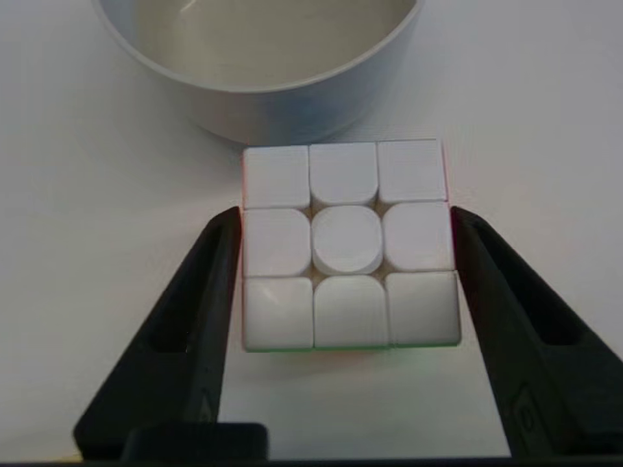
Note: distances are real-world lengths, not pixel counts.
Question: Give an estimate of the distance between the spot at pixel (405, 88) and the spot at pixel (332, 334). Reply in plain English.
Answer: A string stretched from the spot at pixel (405, 88) to the spot at pixel (332, 334) would measure 0.125 m.

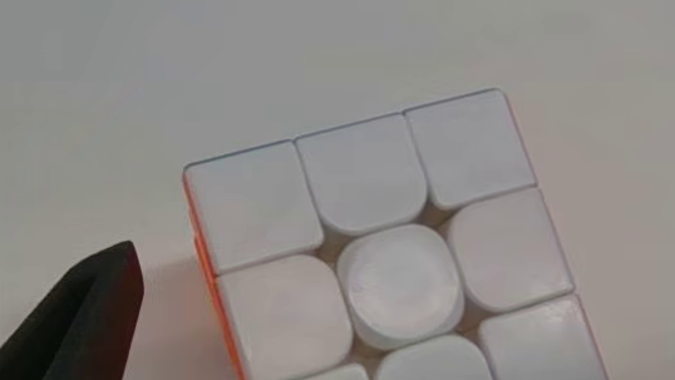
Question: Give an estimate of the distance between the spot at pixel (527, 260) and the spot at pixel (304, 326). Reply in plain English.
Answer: A string stretched from the spot at pixel (527, 260) to the spot at pixel (304, 326) would measure 0.037 m.

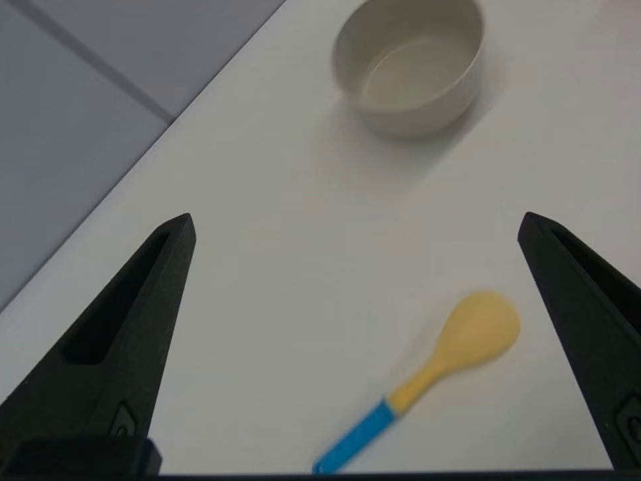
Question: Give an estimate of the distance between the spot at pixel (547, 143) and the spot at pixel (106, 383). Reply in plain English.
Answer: A string stretched from the spot at pixel (547, 143) to the spot at pixel (106, 383) would measure 0.320 m.

